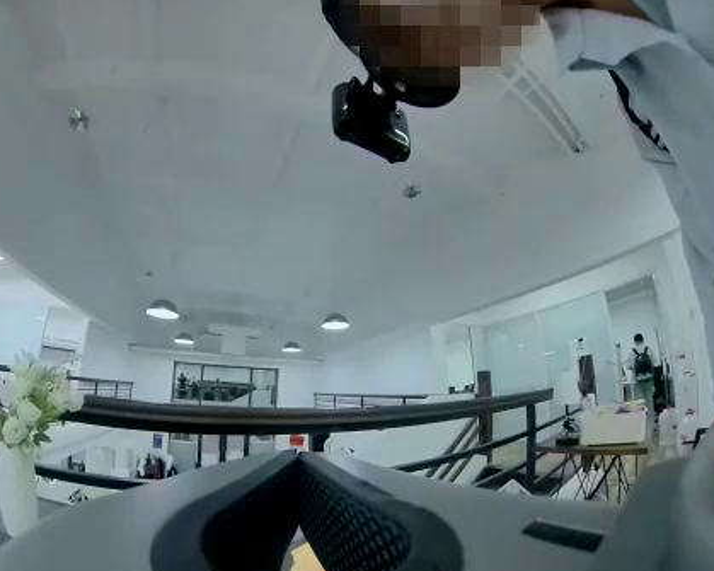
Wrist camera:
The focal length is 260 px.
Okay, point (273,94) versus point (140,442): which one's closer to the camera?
Point (273,94)
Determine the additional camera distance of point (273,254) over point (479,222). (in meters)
0.64 m
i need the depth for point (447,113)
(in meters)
2.42 m
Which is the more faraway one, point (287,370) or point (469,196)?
Point (287,370)
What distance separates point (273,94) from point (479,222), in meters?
2.93 m
